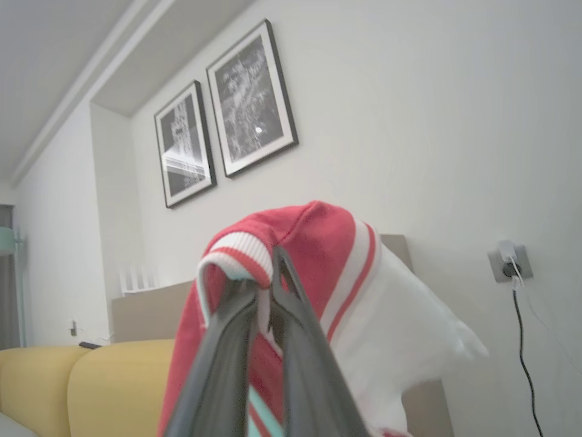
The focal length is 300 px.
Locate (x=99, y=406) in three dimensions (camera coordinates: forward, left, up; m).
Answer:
(0.936, 0.676, -0.668)

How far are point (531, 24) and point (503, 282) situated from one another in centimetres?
73.2

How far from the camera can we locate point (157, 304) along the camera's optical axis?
1.304 meters

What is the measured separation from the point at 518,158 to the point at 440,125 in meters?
0.234

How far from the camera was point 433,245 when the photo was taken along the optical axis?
0.965m

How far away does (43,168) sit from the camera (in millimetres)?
2256

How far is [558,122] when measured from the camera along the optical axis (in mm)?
833

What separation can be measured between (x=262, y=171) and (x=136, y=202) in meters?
1.040

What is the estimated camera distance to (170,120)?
5.608 feet

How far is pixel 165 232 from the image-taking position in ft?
5.650

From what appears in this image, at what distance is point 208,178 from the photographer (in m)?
1.488

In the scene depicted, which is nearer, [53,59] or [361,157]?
[361,157]

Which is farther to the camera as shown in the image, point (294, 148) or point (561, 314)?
point (294, 148)

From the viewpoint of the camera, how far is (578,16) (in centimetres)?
82.7

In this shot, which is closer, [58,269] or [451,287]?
[451,287]

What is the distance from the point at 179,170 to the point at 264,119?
60.7 cm

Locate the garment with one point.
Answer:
(334, 255)

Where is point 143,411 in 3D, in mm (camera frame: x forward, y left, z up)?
(779, 421, -556)
